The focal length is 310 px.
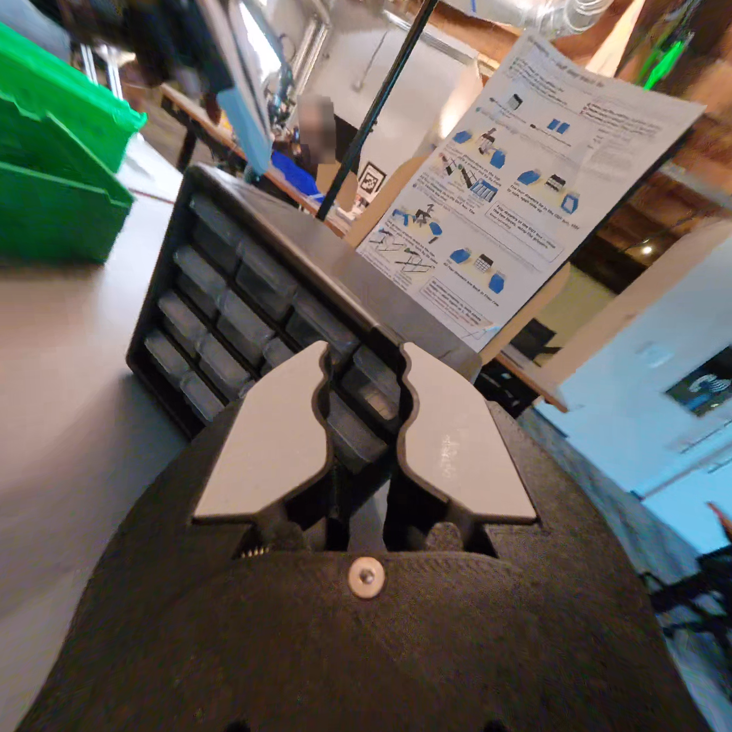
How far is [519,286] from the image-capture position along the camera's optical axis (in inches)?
18.59

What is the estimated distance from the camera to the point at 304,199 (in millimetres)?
1924

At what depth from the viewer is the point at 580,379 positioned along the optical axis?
4.036 m

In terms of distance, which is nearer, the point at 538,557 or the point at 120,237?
the point at 538,557

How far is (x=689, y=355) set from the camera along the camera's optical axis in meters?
3.514

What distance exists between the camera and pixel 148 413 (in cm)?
29.5

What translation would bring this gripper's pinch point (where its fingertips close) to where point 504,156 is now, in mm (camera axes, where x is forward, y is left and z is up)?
(343, -220, 324)

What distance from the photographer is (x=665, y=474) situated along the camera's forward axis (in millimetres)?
3796

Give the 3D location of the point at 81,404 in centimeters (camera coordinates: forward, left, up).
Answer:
(26.6, 24.7, -3.3)

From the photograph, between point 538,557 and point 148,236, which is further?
point 148,236

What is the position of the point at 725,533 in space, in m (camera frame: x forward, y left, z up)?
(1.795, -2.101, -0.977)

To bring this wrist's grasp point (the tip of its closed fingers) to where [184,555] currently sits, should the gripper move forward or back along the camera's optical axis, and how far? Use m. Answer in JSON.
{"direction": "back", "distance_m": 0.089}

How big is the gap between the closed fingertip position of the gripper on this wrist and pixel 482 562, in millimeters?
104

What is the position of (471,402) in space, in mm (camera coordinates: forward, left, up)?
(94, -32, -11)

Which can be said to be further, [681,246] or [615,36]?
[681,246]

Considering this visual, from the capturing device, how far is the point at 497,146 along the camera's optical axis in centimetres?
49.1

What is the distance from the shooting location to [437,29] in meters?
3.881

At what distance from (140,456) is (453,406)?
284 mm

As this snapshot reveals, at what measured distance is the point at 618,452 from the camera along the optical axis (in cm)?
393.4

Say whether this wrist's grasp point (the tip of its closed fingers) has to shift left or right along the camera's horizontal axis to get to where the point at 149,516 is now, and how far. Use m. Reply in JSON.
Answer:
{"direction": "left", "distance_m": 0.043}

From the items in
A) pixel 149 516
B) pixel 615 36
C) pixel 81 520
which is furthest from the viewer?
pixel 615 36

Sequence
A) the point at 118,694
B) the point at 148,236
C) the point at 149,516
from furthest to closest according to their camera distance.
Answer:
1. the point at 148,236
2. the point at 149,516
3. the point at 118,694

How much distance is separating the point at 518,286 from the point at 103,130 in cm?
80.8

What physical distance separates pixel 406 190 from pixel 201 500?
582 millimetres

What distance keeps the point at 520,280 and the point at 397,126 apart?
16.875ft

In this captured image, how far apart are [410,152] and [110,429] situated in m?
5.266

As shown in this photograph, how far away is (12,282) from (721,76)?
15.827ft
